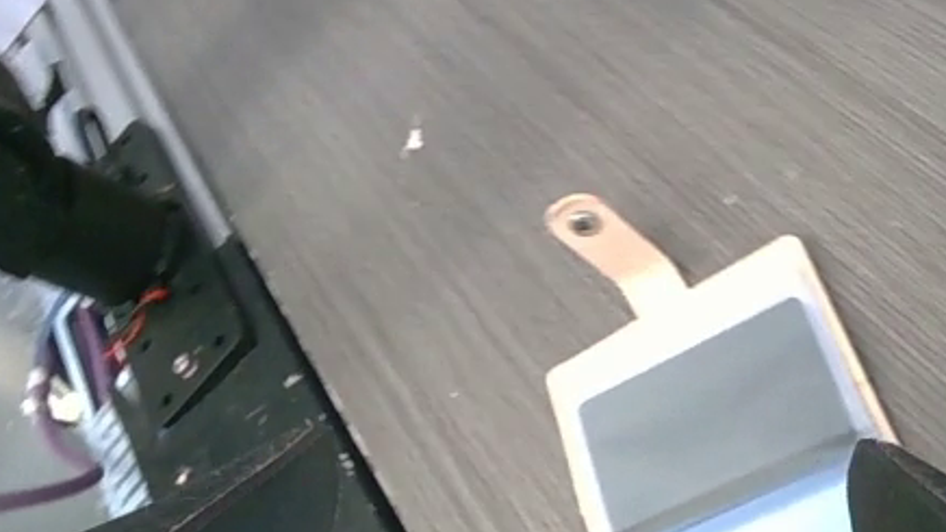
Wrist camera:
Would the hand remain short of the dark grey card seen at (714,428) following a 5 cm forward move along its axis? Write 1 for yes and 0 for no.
1

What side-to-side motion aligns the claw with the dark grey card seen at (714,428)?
Right by 39 mm.

